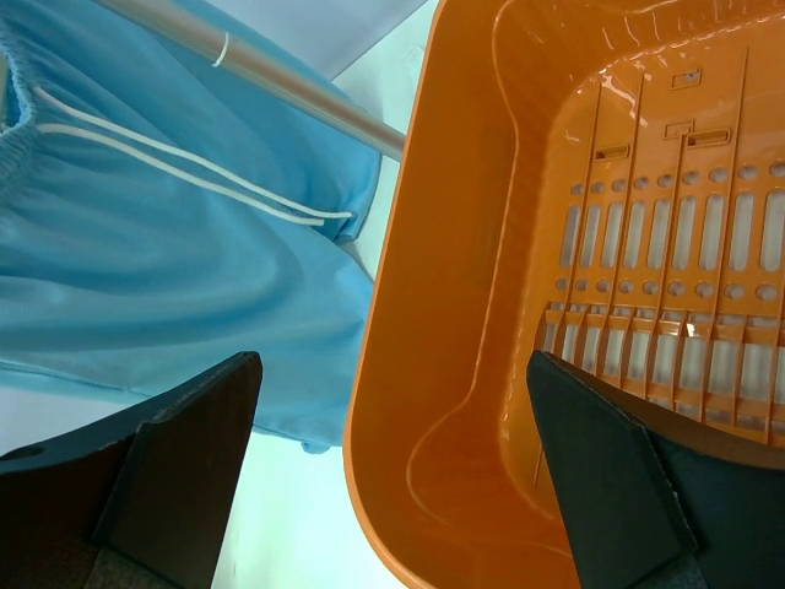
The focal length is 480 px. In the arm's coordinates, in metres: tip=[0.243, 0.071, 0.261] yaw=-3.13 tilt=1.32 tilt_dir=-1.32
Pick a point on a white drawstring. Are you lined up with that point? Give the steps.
White drawstring: pixel (50, 128)
Where the gripper would land, going straight down: (642, 418)
Offset right in the picture: about -0.284 m
Offset up in the picture: about 0.211 m
Picture right, in the arm's axes = (cos(yaw), sin(yaw)) = (cos(-3.13), sin(-3.13)) = (-1.000, -0.012)
Picture up, in the arm's axes = (-sin(yaw), cos(yaw)) = (0.012, -1.000)
Move = offset right * picture right + offset up * picture up = -0.284 * (-1.000, -0.012) + 0.211 * (0.012, -1.000) = (0.287, -0.208) m
Goal = tip + move = (0.243, 0.071) + (0.287, -0.208) = (0.530, -0.137) m
Length of the move = sqrt(0.287^2 + (-0.208)^2) = 0.354 m
Lined up (within 0.02 m)? 0.354 >= 0.02, so no
